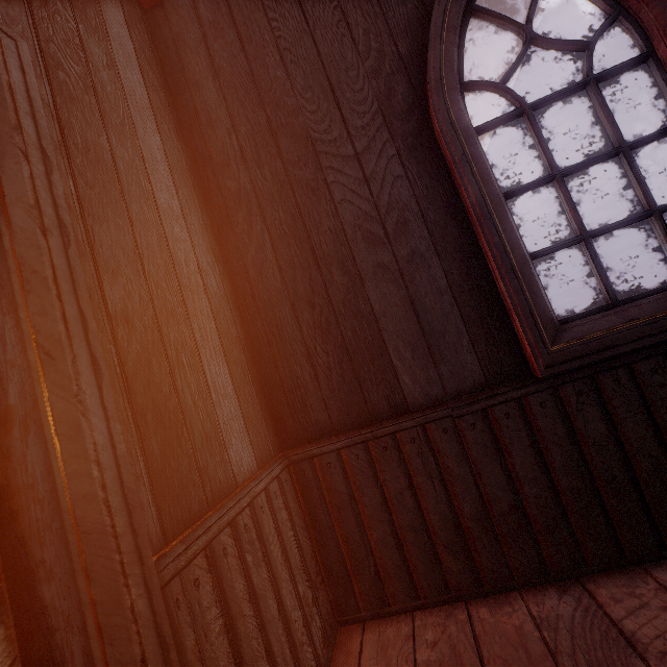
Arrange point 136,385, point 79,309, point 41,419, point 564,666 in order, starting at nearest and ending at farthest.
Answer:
point 41,419
point 79,309
point 136,385
point 564,666

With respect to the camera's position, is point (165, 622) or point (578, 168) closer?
point (165, 622)

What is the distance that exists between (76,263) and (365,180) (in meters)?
1.40

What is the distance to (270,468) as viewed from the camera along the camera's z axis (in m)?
1.55

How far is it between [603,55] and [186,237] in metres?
4.83

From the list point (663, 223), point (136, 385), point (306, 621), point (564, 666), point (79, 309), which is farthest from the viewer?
point (663, 223)

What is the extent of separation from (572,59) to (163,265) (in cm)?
539

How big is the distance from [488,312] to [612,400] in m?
0.64

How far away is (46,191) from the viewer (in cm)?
83

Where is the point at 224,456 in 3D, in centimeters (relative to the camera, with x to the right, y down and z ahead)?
(-42, 48, 129)

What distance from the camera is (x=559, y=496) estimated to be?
1.48 m

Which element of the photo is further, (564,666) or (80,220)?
(564,666)

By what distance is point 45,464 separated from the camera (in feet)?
2.30

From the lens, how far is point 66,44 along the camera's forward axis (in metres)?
1.24

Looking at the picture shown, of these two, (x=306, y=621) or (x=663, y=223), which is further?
(x=663, y=223)

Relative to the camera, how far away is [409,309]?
1698mm

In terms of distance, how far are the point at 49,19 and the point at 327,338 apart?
1.63 meters

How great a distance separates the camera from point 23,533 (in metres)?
0.70

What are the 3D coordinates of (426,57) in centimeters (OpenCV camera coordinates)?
(49, -146, 176)

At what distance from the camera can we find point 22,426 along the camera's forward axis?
2.35 ft

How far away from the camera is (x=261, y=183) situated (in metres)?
1.90

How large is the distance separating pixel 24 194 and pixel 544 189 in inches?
260

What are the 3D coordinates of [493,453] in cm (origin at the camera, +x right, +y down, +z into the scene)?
(74, 56, 154)
